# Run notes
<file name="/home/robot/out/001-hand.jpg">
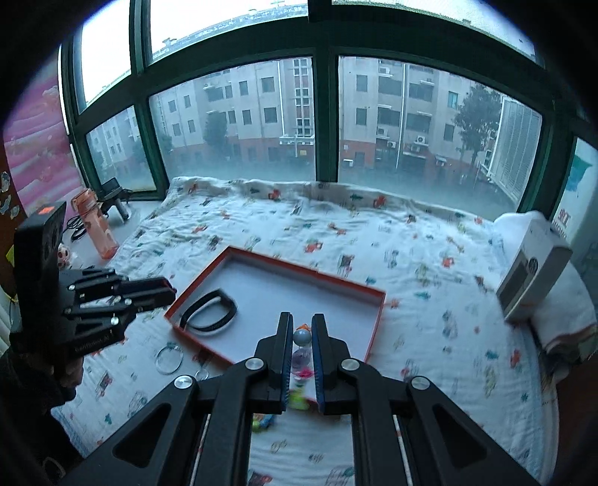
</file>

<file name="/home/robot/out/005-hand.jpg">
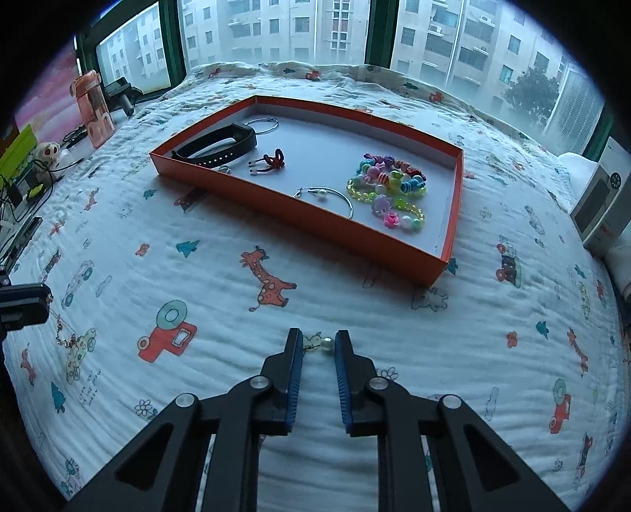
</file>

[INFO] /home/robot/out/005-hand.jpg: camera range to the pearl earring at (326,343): 12.9 cm
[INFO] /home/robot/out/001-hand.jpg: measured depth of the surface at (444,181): 48.8 cm
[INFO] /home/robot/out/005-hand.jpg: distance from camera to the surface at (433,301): 14.4 cm
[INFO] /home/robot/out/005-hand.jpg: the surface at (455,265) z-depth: 16.1 cm
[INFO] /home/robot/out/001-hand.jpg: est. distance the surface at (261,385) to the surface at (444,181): 62.1 cm
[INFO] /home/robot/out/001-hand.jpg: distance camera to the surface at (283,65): 40.5 cm
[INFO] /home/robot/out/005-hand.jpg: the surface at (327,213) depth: 14.2 cm
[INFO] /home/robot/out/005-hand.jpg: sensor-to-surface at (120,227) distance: 17.6 cm
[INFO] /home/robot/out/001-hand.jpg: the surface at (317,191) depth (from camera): 56.0 cm
